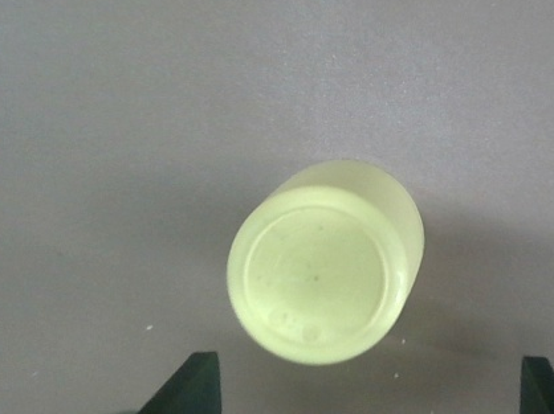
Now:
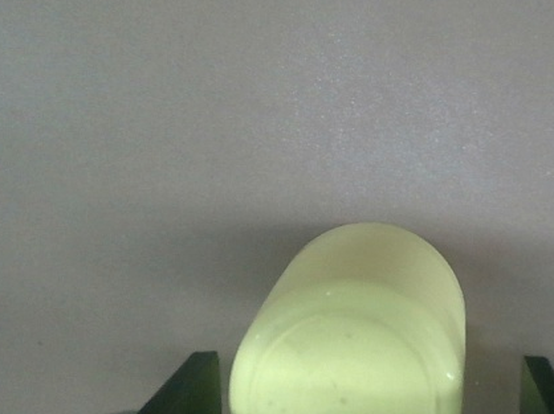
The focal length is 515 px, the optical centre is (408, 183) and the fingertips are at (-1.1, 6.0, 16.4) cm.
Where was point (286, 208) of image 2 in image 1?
[274, 145]
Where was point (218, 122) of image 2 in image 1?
[216, 69]
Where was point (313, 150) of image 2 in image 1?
[299, 96]
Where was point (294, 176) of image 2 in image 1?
[282, 118]
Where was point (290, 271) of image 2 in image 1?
[278, 189]
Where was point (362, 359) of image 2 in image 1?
[330, 246]
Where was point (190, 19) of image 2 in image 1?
out of view
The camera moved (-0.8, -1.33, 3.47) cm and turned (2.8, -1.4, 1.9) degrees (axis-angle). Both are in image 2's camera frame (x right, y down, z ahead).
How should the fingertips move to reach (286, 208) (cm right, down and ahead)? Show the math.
In image 1: (274, 145)
Lens distortion: small
Without the rotation = (274, 145) rotated by (-2.8, 1.4, -1.9) degrees = (287, 175)
Disparity in y = 175 - 208 = -33 px
Pixels from centre = 175 - 183 = -8 px
Depth = (focal length * move down - pixels from centre * move ahead) / disparity = (515 * (-1.33) - (-8) * 3.47) / (-33) = (-684.95 - (-27.76)) / (-33) = -657.19 / (-33) = 19.9 cm
Right of the camera = (x - centre x) * depth / focal length = (286 - 408) * 19.9 / 515 = -4.7 cm
Down from the camera = (y - centre y) * depth / focal length = (208 - 183) * 19.9 / 515 = 1.0 cm
From the fingertips = (right, down, depth) - fingertips = (-4.7, 1.0, 19.9) - (-1.1, 6.0, 16.4) = (-3.6, -5.0, 3.5) cm
Between the fingers? no
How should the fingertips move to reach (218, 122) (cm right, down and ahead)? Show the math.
In image 1: (216, 69)
Lens distortion: small
Without the rotation = (216, 69) rotated by (-2.8, 1.4, -1.9) degrees = (229, 102)
Disparity in y = 102 - 122 = -20 px
Pixels from centre = 102 - 183 = -81 px
Depth = (focal length * move down - pixels from centre * move ahead) / disparity = (515 * (-1.33) - (-81) * 3.47) / (-20) = (-684.95 - (-281.07)) / (-20) = -403.88 / (-20) = 20.2 cm
Right of the camera = (x - centre x) * depth / focal length = (218 - 408) * 20.2 / 515 = -7.5 cm
Down from the camera = (y - centre y) * depth / focal length = (122 - 183) * 20.2 / 515 = -2.4 cm
From the fingertips = (right, down, depth) - fingertips = (-7.5, -2.4, 20.2) - (-1.1, 6.0, 16.4) = (-6.4, -8.4, 3.8) cm
Between the fingers? no
